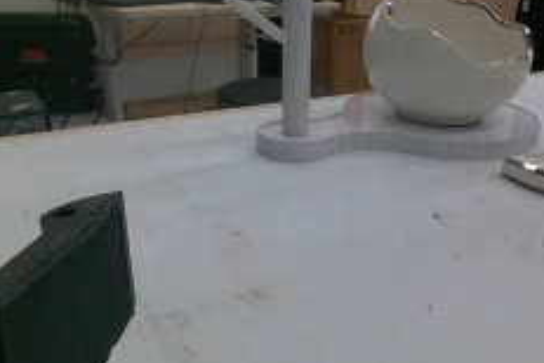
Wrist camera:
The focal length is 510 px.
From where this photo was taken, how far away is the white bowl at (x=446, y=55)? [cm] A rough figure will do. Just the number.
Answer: 37
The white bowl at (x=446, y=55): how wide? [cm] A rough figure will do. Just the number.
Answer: 13
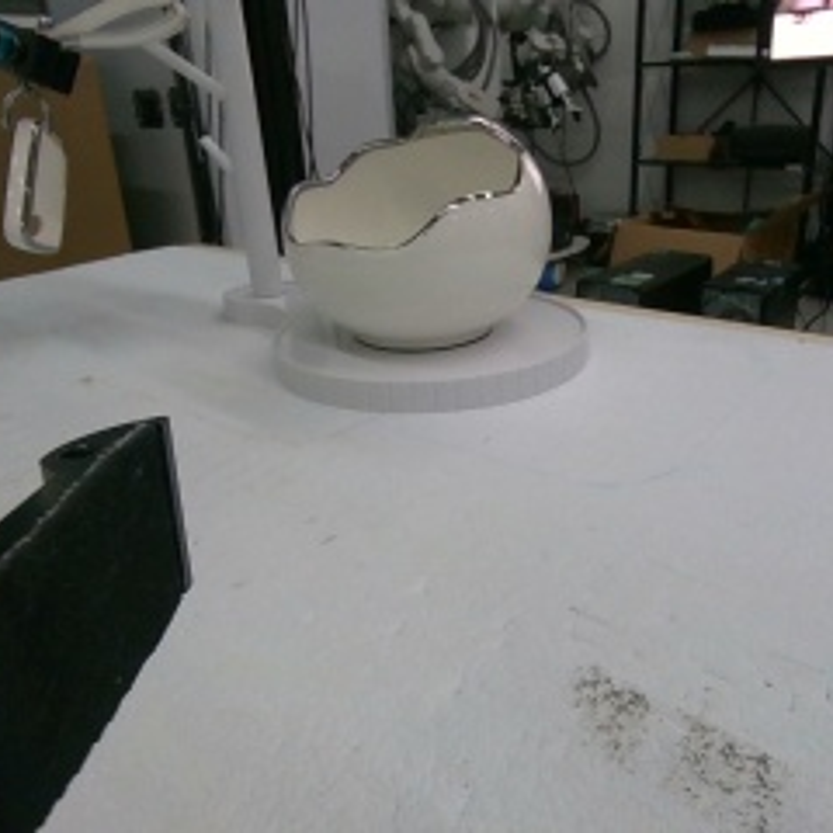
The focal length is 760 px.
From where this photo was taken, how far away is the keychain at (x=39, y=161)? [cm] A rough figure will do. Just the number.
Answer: 38
